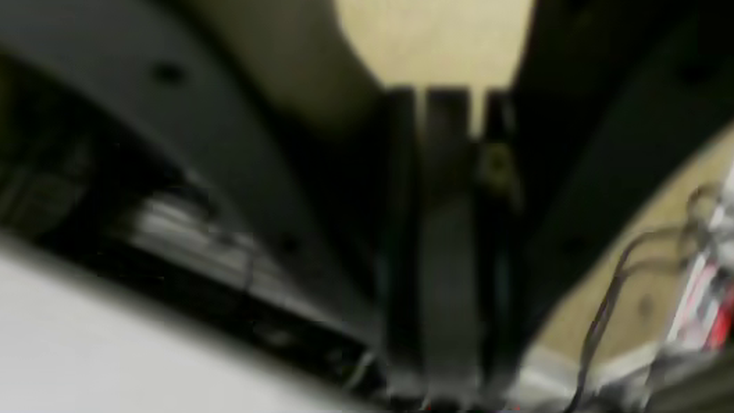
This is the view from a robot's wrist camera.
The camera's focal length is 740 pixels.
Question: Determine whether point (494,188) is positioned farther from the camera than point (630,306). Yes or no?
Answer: No.

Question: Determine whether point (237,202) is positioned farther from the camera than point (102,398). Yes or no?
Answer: No.

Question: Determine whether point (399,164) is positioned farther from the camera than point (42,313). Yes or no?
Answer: No.

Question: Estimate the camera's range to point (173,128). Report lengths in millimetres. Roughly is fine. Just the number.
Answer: 65

